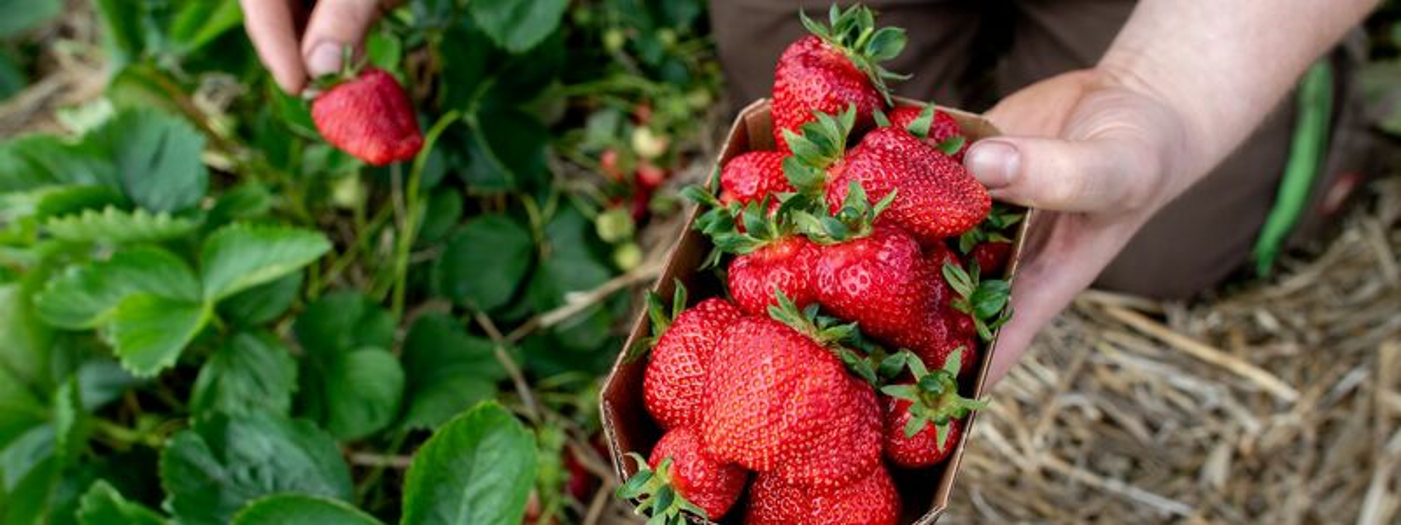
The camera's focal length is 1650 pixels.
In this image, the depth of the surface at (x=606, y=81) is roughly 27.6 inches.
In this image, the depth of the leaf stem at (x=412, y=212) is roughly 25.4 inches.
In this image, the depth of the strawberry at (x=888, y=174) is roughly 16.7 inches.
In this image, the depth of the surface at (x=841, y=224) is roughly 16.3 inches.
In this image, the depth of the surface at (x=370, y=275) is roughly 26.6 inches.
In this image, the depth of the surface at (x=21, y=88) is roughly 30.8 inches.
